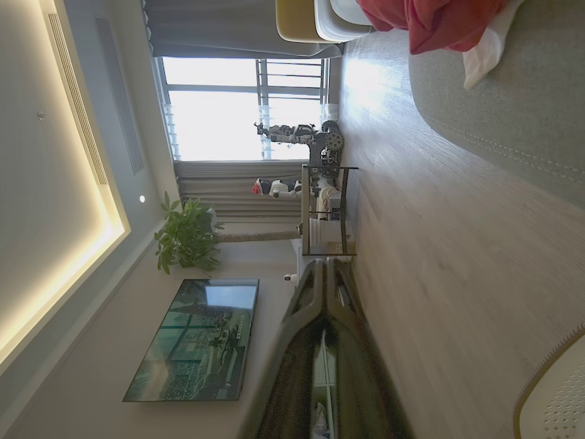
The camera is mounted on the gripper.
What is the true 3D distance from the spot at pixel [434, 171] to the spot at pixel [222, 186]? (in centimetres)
334.1 cm
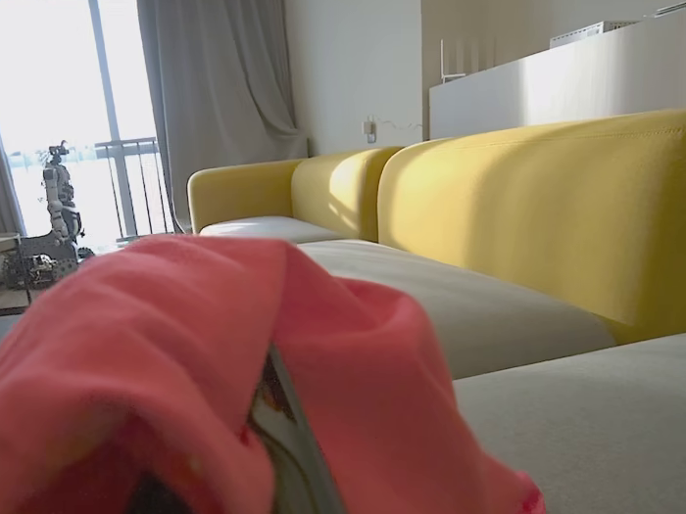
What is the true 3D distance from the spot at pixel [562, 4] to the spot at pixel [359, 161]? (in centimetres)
83.8 cm
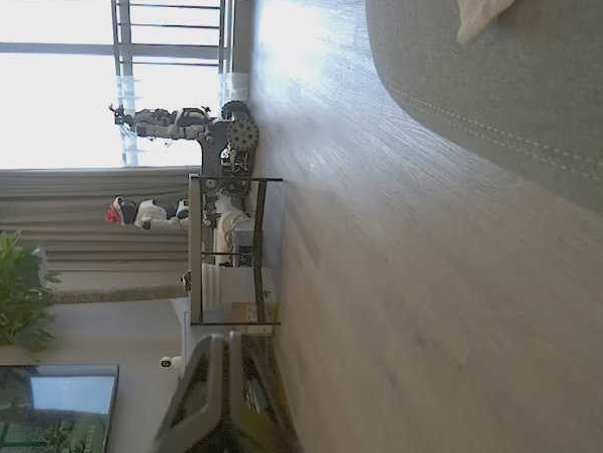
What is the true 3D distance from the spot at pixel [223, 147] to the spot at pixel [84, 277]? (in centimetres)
144.7 cm
